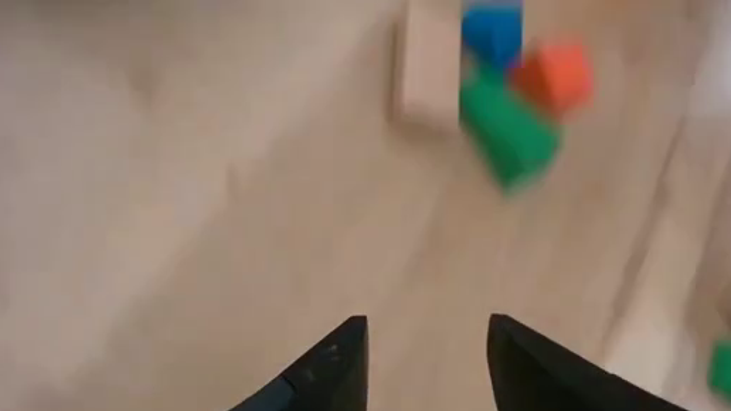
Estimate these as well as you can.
In the real world, how wide is the red-orange block located at (557, 74)?
A: 3.6 centimeters B: 6.8 centimeters C: 12.8 centimeters D: 1.9 centimeters

A

How far is it from the tan brick located at (428, 78) over to the blue block located at (492, 29)?
A: 3.2 centimeters B: 5.2 centimeters

B

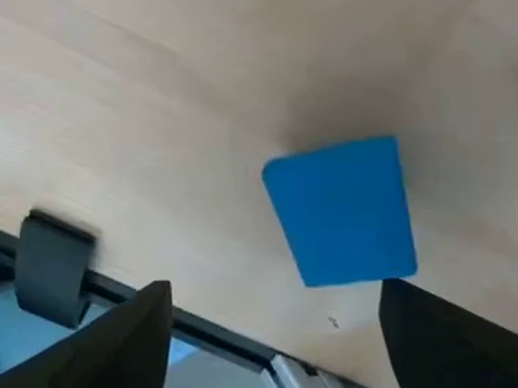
In the real world, how wide is the blue block?
A: 1.8 centimeters B: 2.9 centimeters C: 8.0 centimeters D: 4.8 centimeters

B

